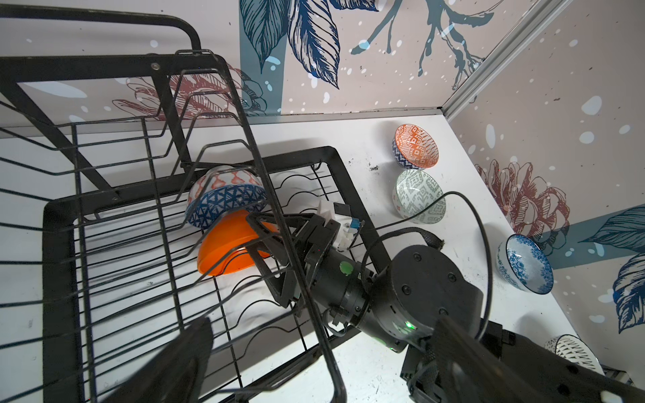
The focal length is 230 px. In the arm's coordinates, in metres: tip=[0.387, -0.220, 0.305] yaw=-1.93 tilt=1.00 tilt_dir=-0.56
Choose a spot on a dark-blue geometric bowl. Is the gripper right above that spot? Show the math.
Dark-blue geometric bowl: at (223, 202)
Where the gripper would land: (263, 331)
Gap right in the picture ≈ -0.075 m
Gap up in the picture ≈ 0.142 m
Picture right, in the arm's axes = (cos(yaw), sin(yaw)) = (cos(-1.93), sin(-1.93)) = (-0.352, -0.936)
Picture up, in the arm's axes = (-sin(yaw), cos(yaw)) = (0.936, -0.352)
Move = gap right × picture right + gap up × picture up = -0.075 × (-0.352, -0.936) + 0.142 × (0.936, -0.352) = (0.159, 0.020) m
Goal = tip + move = (0.387, -0.220) + (0.159, 0.020) = (0.546, -0.200) m
Length of the move = √(0.159² + 0.020²) = 0.160 m
Lined up (within 0.02 m)? 0.160 ≥ 0.02, so no
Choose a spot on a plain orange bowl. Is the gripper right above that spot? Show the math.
Plain orange bowl: at (224, 248)
Where the gripper would land: (263, 331)
Gap right in the picture ≈ -0.062 m
Gap up in the picture ≈ 0.082 m
Picture right, in the arm's axes = (cos(yaw), sin(yaw)) = (cos(-1.93), sin(-1.93)) = (-0.352, -0.936)
Picture up, in the arm's axes = (-sin(yaw), cos(yaw)) = (0.936, -0.352)
Move = gap right × picture right + gap up × picture up = -0.062 × (-0.352, -0.936) + 0.082 × (0.936, -0.352) = (0.099, 0.029) m
Goal = tip + move = (0.387, -0.220) + (0.099, 0.029) = (0.486, -0.191) m
Length of the move = √(0.099² + 0.029²) = 0.103 m
Lined up (within 0.02 m)? 0.103 ≥ 0.02, so no
